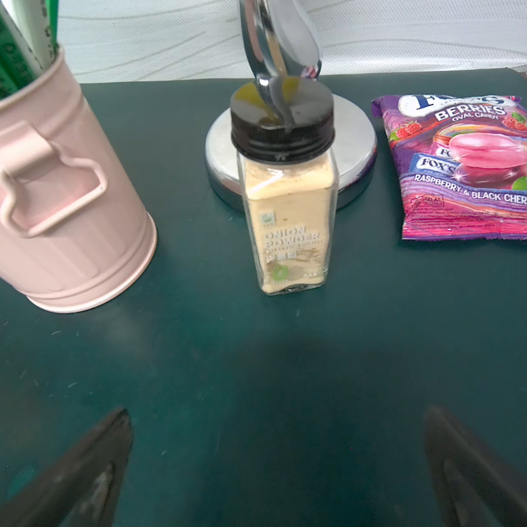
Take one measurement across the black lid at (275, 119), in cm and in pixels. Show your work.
Actual size ≈ 4.5 cm
Opposite edges: (231, 122), (333, 117)
Size in the image = √((333 − 231)² + (122 − 117)²) = 102 px
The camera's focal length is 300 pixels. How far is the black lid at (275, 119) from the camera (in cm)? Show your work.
Depth = focal length × actual size ÷ size in the image = 300 × 4.5 ÷ 102 = 13.2 cm
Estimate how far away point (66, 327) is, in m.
0.192
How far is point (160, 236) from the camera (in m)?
0.235
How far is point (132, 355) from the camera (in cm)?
17.9
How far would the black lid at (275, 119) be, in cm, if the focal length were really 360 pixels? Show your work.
Depth = focal length × actual size ÷ size in the image = 360 × 4.5 ÷ 102 = 15.9 cm
